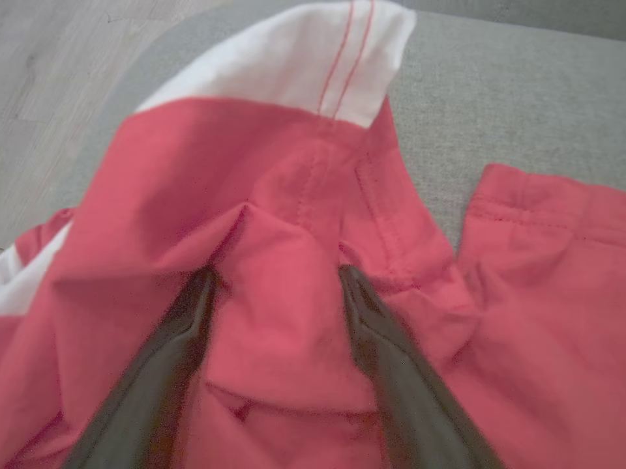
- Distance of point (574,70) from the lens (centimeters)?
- Approx. 15.3 cm
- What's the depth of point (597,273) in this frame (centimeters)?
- Approx. 10.6 cm
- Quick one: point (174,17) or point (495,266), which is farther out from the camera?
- Point (174,17)
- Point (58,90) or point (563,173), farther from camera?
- Point (58,90)
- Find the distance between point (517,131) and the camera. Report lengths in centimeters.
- Approx. 13.5 cm
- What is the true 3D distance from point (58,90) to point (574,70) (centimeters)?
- Approx. 80.2 cm
